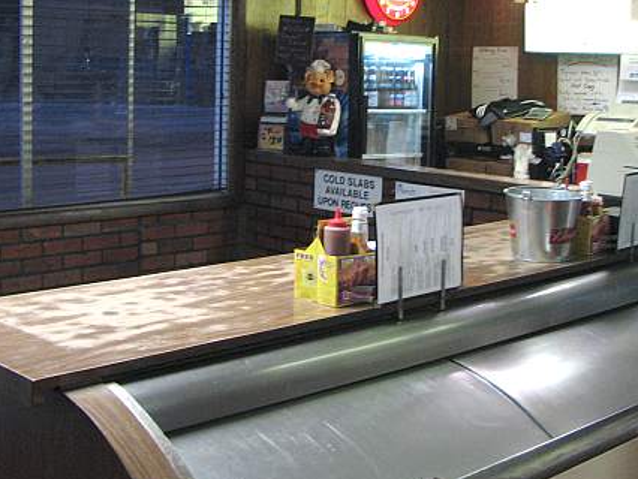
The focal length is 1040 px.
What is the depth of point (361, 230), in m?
2.26
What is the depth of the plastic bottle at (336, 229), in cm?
223.6
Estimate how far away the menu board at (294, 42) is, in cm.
614.1
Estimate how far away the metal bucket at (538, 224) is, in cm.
284.4
